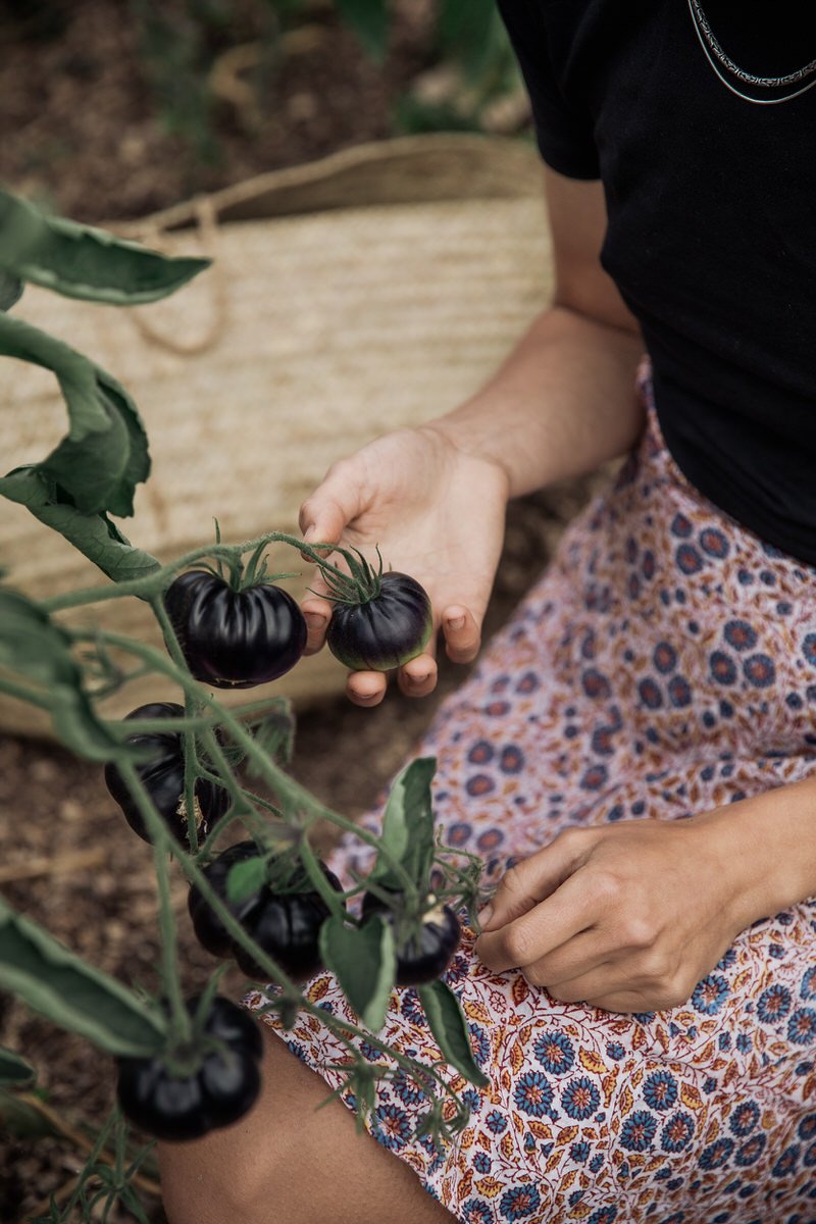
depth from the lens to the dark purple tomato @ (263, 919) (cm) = 80.5
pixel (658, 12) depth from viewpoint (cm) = 104.5
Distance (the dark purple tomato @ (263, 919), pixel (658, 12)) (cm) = 56.8
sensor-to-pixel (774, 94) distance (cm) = 100.3
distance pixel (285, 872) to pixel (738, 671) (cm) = 44.0
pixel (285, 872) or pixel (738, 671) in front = pixel (285, 872)
